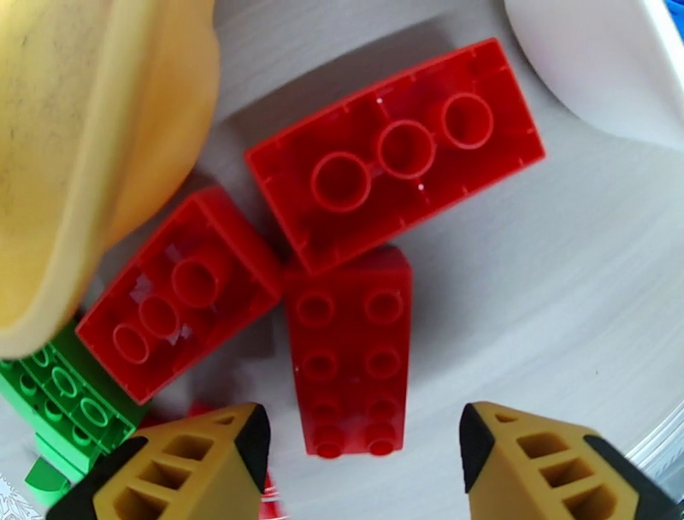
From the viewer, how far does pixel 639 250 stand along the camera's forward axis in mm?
110

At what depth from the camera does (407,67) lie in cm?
8.9

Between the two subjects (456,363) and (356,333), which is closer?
(356,333)

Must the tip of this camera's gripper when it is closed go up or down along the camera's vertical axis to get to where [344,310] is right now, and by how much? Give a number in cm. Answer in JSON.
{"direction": "up", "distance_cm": 3.4}

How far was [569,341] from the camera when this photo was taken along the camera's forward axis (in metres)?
0.118

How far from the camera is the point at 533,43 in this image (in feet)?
0.260

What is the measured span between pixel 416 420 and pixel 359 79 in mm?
115

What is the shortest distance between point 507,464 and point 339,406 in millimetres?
49

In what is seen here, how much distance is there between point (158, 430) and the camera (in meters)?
0.065

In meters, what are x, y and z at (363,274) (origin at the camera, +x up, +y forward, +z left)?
(-0.005, 0.084, -0.002)

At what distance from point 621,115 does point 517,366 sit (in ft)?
0.307

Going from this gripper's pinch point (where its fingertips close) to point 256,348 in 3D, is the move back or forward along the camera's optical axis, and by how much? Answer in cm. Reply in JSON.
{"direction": "forward", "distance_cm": 1.8}

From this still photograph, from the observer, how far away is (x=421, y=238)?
10.2 centimetres

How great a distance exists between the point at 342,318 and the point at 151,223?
0.063 metres

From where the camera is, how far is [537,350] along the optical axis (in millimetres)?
117

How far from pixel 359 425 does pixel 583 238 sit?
9.7 cm

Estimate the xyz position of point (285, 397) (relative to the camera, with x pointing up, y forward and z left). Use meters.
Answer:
(-0.050, 0.114, 0.023)

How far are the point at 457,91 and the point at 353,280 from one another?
0.051 metres

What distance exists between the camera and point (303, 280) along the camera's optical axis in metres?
0.083

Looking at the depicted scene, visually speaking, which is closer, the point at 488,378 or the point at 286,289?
the point at 286,289

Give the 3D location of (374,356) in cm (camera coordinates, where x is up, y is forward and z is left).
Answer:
(-2.6, 8.7, -0.5)

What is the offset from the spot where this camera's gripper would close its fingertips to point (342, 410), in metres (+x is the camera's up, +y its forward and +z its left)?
(0.003, 0.004, 0.006)

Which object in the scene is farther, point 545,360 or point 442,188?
point 545,360

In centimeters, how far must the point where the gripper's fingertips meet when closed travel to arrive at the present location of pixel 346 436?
1.1

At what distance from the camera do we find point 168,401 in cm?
11.3
